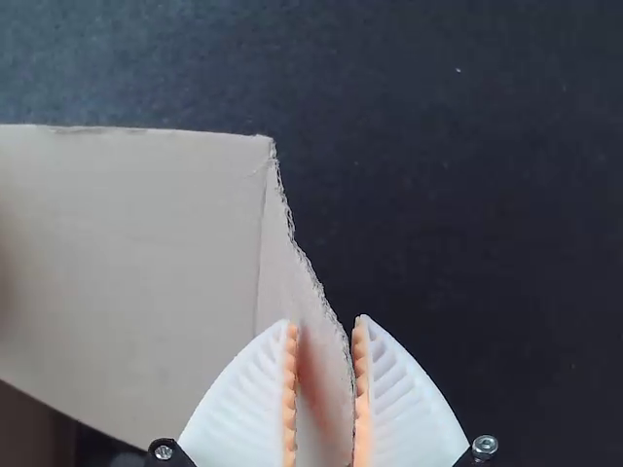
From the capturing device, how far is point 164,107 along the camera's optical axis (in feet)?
1.030

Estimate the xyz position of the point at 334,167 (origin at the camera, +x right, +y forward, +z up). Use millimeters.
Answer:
(8, 283, 41)

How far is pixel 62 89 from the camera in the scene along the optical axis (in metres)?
0.340

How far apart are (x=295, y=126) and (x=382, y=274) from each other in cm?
9.4

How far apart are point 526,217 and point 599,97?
8.7 cm

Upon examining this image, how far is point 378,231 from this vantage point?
27.4 centimetres

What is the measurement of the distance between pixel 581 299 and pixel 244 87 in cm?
22.3

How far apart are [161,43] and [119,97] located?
4.6cm

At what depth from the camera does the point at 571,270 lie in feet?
0.810

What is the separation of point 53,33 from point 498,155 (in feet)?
1.144

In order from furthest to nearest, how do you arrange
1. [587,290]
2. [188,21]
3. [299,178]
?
[188,21], [299,178], [587,290]

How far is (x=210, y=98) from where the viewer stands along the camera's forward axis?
30.7 centimetres

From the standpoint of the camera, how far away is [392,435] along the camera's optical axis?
4.43 inches

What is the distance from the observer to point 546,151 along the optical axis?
0.257 m

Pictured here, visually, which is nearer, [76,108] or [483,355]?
[483,355]

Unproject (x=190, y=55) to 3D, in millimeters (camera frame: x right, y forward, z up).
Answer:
(-82, 315, 121)

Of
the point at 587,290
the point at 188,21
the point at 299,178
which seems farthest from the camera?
the point at 188,21

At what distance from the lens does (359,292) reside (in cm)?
27.2

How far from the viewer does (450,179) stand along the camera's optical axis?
268 millimetres

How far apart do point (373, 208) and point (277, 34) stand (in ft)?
0.407

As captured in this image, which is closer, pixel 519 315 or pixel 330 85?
pixel 519 315

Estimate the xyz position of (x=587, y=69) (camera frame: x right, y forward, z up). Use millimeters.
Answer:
(154, 255, 101)

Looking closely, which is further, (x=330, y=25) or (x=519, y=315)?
(x=330, y=25)
